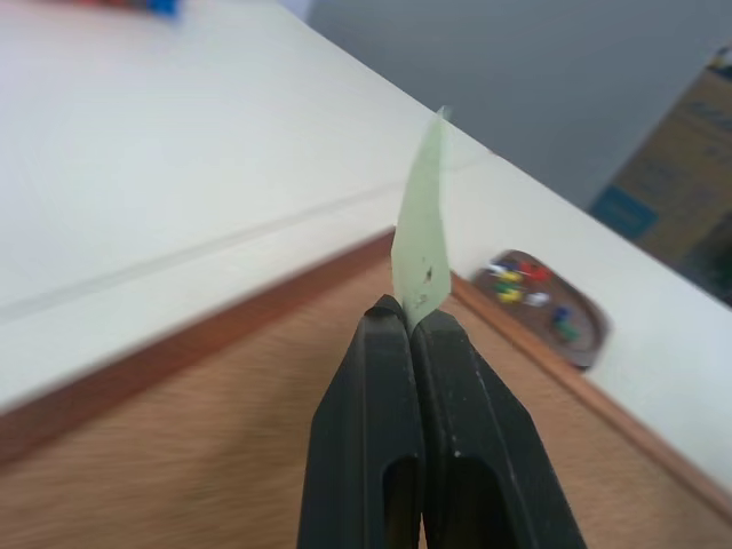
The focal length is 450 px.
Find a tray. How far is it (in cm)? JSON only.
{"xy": [548, 310], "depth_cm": 27.9}
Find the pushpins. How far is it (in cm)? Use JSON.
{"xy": [512, 277], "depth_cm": 29.5}
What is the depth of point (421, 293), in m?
0.087
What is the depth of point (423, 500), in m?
0.060
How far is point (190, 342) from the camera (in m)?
0.176
